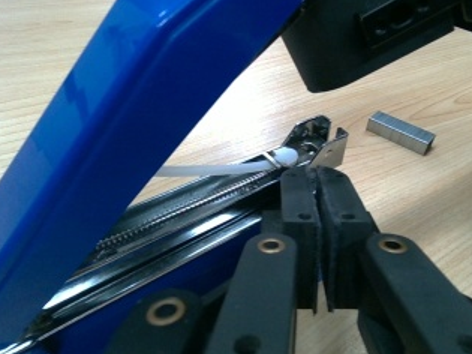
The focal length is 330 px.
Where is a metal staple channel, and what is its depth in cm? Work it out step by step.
Pixel: (393, 128)
Edges: (369, 119), (431, 145)
Apparent size = sqrt((431 - 369)^2 + (145 - 119)^2) = 67 px
Actual size: about 3.6 cm
Depth = focal length * actual size / apparent size = 330 * 3.6 / 67 = 17.7 cm
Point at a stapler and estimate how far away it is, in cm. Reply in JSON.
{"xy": [173, 45], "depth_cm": 5.7}
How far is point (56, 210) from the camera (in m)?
0.062
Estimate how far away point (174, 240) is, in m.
0.081
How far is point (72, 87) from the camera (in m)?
0.065
